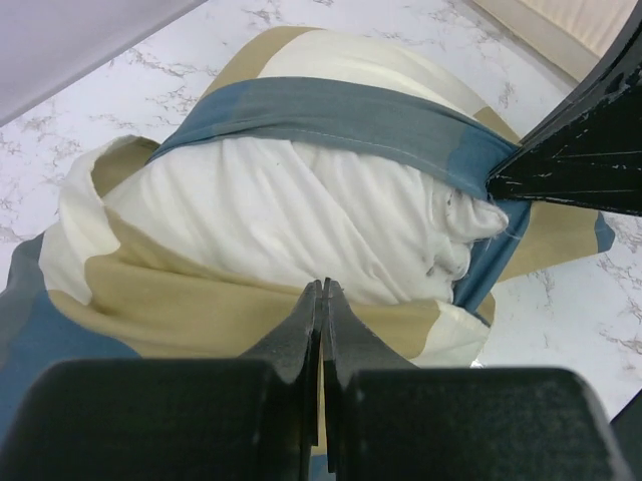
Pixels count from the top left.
Depth of pixel column 411, row 334 from the viewer? Report lengths in cm. Reply in plain English. Answer: The scene depth at pixel column 411, row 334 is 19.0 cm.
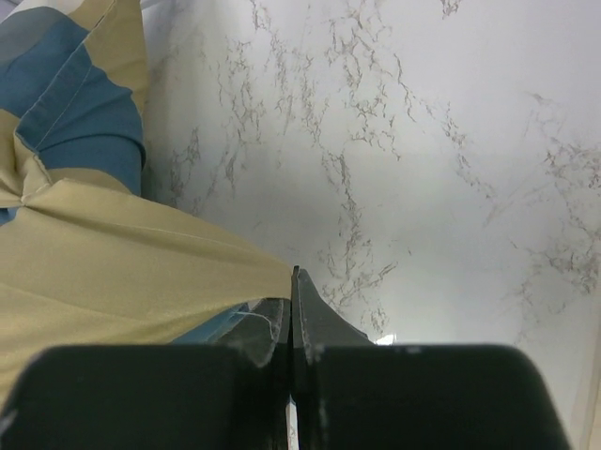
Depth of pixel column 564, row 374 from the viewer? Report lengths in cm. Reply in plain English. Answer: The scene depth at pixel column 564, row 374 is 21.7 cm.
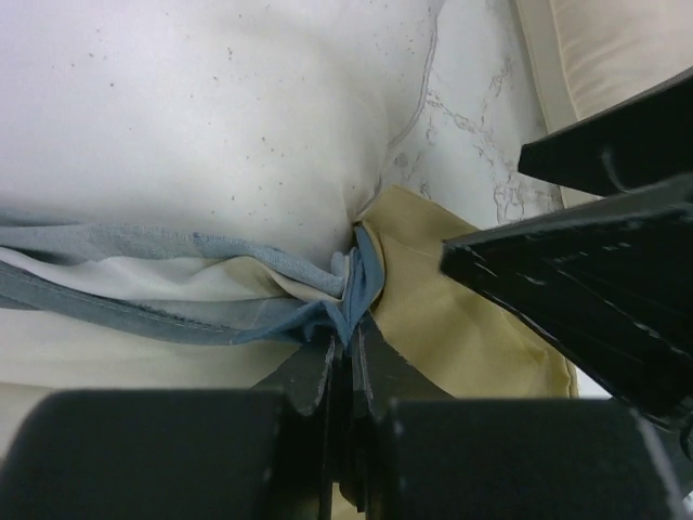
Depth of pixel column 540, row 329 from the viewer? Report lengths in cm. Reply in plain English. Answer: The scene depth at pixel column 540, row 329 is 13.3 cm.
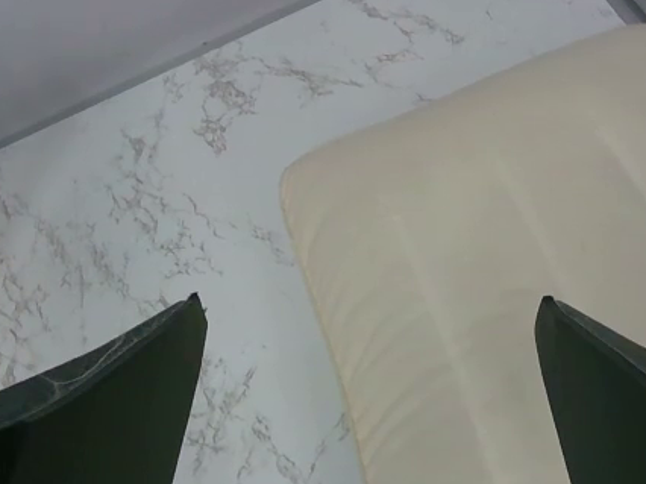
Depth of pixel column 50, row 193 from the viewer? Report lengths in cm. Reply in plain English. Answer: The scene depth at pixel column 50, row 193 is 60.5 cm.
